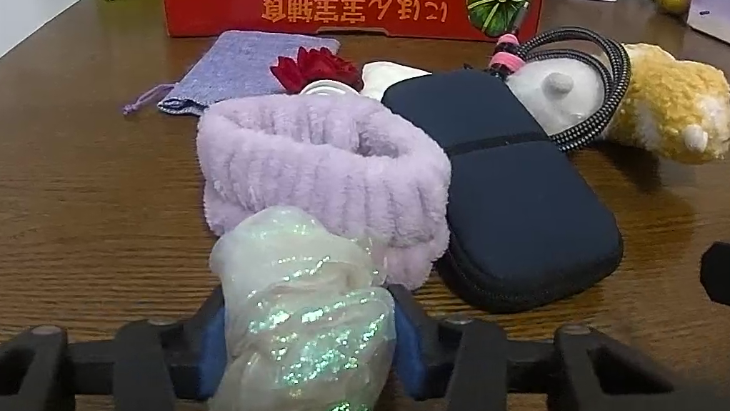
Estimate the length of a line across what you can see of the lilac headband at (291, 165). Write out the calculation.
Real size ≈ 9.5 cm
Opposite edges: (197, 139), (445, 209)
Size in pixels = sqrt((445 - 197)^2 + (209 - 139)^2) = 258 px
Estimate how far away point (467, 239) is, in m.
0.188
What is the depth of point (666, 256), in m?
0.203
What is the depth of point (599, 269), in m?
0.179
